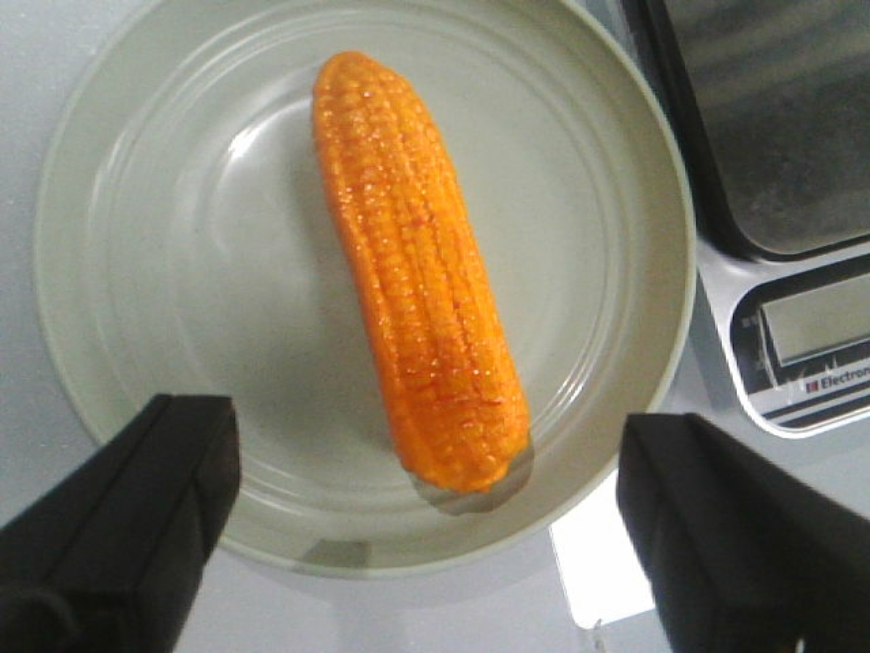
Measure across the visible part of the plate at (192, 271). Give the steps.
Real size ≈ 19.4 cm
Edges: (37, 288), (692, 288)
Size in pixels = 692 - 37 = 655 px
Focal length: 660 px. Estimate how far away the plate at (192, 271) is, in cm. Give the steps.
Depth = focal length × real size / size in pixels = 660 × 19.4 / 655 = 19.5 cm
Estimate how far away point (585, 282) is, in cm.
23.0
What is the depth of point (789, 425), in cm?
21.8
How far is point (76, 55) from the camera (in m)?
0.225
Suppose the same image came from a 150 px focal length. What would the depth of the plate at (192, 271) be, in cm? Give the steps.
Depth = focal length × real size / size in pixels = 150 × 19.4 / 655 = 4.4 cm
